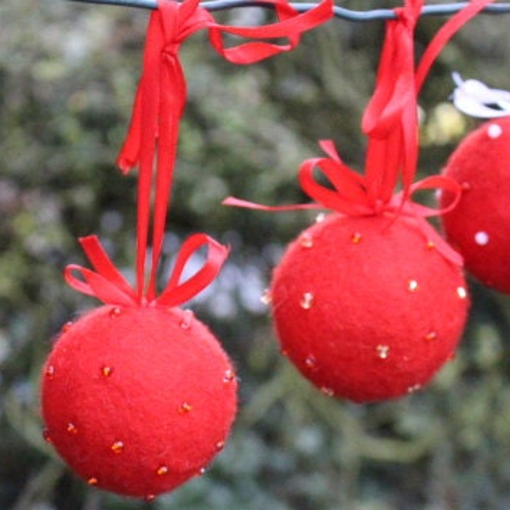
Report the depth value at the ribbon tail @ (269, 207). [cm] Number only. 59.9
Would you say pixel (331, 372) sits under 29 centimetres away from the camera? Return a boolean. false
depth of pixel (341, 286)
[cm] Number only. 56.6
Tell me how far into the scene pixel (395, 227) sits, measured from the camera. [cm] Number only. 57.9
How far from the camera would you say pixel (119, 457) is, in cm? Number only. 53.8
need distance pixel (119, 457) to pixel (341, 286)
[cm] Number only. 10.6
